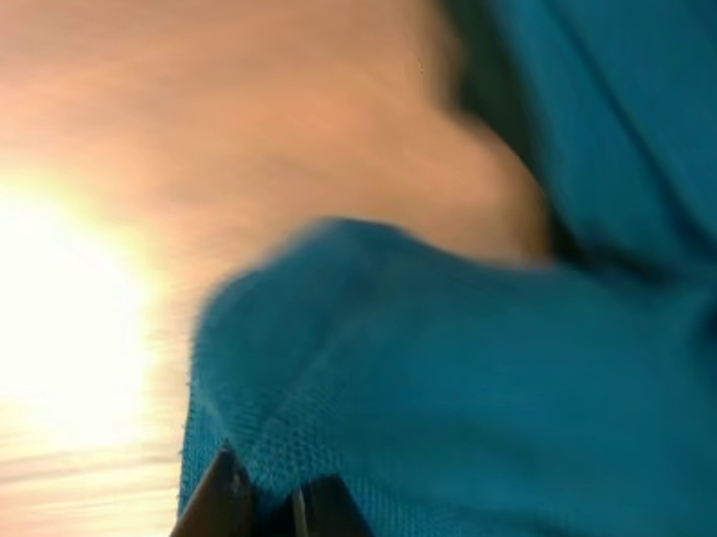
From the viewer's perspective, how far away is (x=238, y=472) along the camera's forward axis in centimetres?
7.6

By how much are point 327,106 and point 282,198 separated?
5.1 cm

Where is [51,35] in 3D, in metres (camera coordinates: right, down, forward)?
(-0.175, -0.133, 0.311)

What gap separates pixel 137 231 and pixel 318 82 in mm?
122

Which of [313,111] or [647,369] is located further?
[313,111]

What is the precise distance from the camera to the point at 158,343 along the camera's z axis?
29.5 centimetres

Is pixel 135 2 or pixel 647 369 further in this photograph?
pixel 135 2

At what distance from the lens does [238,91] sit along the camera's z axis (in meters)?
0.295

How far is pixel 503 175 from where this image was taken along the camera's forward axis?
276 mm

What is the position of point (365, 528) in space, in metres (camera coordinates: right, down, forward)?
(0.001, 0.028, 0.065)

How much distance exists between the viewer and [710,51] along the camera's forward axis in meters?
0.257

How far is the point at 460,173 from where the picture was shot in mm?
279

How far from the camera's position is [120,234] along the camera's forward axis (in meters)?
0.300

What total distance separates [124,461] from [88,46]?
227 millimetres

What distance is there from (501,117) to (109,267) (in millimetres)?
210

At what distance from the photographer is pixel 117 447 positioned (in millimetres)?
296

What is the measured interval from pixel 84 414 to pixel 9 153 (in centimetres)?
15.4

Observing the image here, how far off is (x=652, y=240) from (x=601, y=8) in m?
0.100

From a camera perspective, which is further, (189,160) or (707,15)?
(189,160)

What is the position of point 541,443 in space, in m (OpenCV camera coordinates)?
(0.071, 0.069, 0.246)

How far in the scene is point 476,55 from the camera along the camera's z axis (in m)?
0.276
